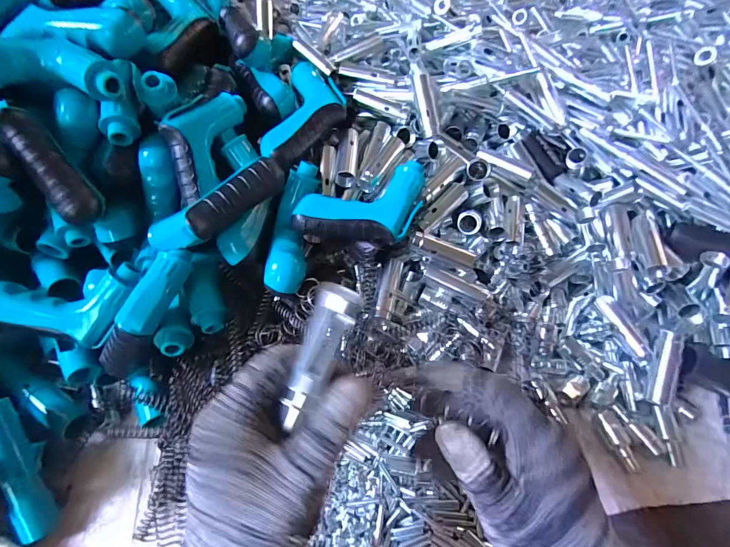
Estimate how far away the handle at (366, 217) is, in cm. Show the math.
Opposite edges: (292, 223), (425, 178)
Actual span: about 14.3 cm
Span in pixels = sqrt((425 - 292)^2 + (223 - 178)^2) = 140 px
Focal length: about 400 px
Distance = focal length * actual span / span in pixels = 400 * 14.3 / 140 = 40.9 cm
